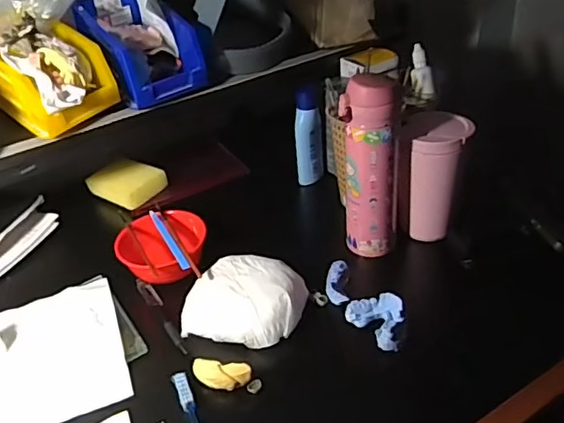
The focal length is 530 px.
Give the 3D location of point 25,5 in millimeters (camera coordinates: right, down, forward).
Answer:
(-311, -251, 648)

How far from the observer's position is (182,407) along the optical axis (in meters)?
0.51

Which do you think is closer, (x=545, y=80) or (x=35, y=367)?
(x=35, y=367)

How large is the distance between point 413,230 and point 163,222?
12.52 inches

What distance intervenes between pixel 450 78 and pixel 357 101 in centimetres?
63.1

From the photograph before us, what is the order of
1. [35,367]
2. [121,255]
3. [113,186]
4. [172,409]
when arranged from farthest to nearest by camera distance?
[113,186]
[121,255]
[35,367]
[172,409]

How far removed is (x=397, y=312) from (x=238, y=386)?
0.599 ft

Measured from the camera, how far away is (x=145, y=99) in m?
0.64

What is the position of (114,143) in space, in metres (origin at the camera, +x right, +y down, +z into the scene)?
(-0.258, -0.105, 0.823)

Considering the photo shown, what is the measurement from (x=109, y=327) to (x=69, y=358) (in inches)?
2.00

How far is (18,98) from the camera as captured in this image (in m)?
0.61

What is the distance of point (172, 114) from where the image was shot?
83.6 cm

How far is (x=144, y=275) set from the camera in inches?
25.86

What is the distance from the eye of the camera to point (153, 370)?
0.56 m

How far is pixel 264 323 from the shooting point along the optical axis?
1.832ft

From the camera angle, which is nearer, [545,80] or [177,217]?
[177,217]

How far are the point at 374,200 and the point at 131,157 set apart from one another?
416mm

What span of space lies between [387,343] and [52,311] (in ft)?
1.27

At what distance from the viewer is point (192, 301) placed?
1.962ft

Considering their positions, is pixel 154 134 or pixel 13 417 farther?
pixel 154 134

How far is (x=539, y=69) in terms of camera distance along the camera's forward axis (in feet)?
3.56

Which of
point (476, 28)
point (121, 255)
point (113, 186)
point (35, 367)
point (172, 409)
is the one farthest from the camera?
point (476, 28)

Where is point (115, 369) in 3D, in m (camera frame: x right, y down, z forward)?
(-0.175, 0.166, 0.559)
